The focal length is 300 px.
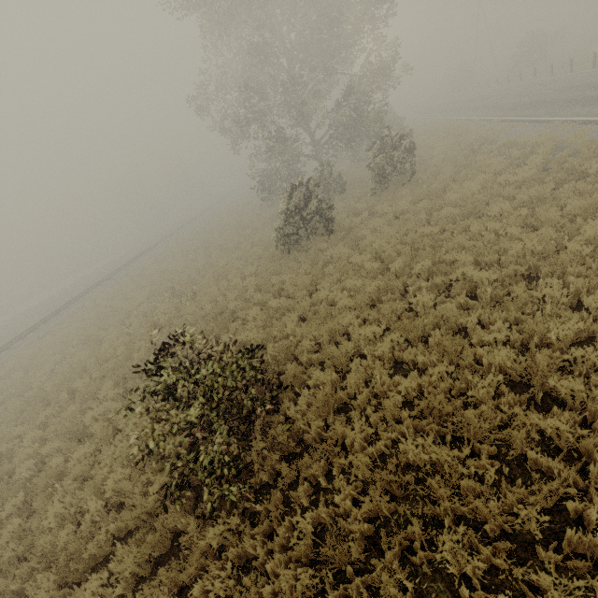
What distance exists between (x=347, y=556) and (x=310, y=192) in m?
13.1

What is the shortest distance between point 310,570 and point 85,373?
12897 mm

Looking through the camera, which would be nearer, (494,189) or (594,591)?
(594,591)

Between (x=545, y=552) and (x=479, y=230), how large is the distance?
326 inches

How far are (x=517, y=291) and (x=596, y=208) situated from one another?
4.20 m

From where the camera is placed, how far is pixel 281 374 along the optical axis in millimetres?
7969

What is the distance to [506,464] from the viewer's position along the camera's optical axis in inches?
167

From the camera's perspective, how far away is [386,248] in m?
11.0

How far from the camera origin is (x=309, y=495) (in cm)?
502

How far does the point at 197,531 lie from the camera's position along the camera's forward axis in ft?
15.9

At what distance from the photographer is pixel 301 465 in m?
5.35

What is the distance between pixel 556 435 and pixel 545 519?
3.63ft

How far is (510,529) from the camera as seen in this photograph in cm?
359

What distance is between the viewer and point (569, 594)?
3.09 meters

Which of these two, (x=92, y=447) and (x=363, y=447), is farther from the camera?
(x=92, y=447)

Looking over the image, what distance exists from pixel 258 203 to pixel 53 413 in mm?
28926

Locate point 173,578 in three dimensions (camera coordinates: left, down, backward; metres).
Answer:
(1.92, 4.27, -4.56)

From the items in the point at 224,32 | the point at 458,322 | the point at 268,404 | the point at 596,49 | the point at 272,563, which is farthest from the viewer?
the point at 596,49

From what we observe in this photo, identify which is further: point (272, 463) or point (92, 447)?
point (92, 447)

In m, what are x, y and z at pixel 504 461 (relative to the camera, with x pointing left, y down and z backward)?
(-2.94, 2.33, -4.29)

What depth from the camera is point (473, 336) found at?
6.10 m

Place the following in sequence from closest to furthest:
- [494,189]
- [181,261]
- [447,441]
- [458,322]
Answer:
[447,441]
[458,322]
[494,189]
[181,261]
